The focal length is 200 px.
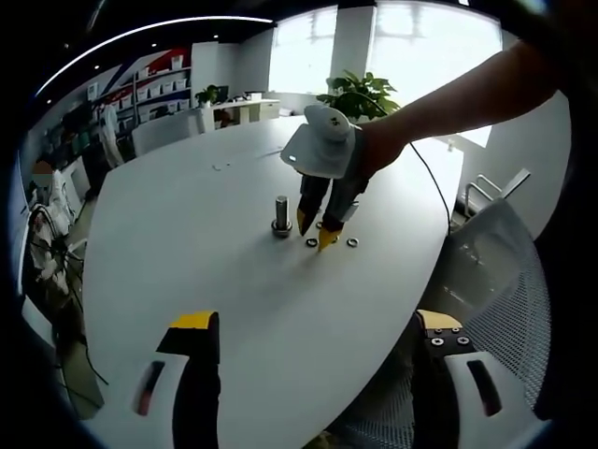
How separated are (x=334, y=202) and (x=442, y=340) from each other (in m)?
0.205

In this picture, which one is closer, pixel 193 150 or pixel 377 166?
pixel 377 166

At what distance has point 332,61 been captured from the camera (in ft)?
6.883

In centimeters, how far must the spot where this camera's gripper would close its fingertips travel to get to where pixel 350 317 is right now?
12.4

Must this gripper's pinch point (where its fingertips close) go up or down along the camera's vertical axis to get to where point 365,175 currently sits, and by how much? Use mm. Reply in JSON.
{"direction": "up", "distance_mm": 126}

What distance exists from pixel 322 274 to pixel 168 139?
108.6 centimetres

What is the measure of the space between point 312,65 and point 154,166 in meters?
3.131

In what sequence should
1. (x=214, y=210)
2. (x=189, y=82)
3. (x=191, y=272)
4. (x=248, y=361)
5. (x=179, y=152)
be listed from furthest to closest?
(x=189, y=82), (x=179, y=152), (x=214, y=210), (x=191, y=272), (x=248, y=361)

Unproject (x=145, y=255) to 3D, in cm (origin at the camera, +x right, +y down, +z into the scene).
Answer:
(-28.1, 4.6, 25.3)

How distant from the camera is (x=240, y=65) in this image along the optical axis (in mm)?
3177

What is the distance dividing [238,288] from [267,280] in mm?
41

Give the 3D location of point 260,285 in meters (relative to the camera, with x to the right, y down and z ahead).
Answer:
(-0.063, 0.073, 0.245)

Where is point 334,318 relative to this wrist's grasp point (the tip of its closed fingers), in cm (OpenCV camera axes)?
(2.8, 4.8, 10.3)

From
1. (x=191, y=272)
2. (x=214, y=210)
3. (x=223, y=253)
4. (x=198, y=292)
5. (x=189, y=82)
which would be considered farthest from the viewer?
(x=189, y=82)

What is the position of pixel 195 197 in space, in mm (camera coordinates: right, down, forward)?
(-257, -72, 395)

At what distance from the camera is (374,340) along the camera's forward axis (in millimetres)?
197

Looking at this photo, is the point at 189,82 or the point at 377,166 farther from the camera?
the point at 189,82

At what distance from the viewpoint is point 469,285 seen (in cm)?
25.8

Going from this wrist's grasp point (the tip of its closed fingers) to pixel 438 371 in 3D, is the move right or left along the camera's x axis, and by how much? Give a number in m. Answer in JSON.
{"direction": "right", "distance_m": 0.046}

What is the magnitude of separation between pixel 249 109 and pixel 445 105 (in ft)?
10.800

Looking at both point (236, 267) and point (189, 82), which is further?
point (189, 82)

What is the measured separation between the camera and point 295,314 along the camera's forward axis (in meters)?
0.219

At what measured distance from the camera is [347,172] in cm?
21.8

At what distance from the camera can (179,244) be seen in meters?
0.284

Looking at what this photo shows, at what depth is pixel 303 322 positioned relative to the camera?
0.695 feet

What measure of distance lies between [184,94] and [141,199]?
4.254 m

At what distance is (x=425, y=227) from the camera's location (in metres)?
0.374
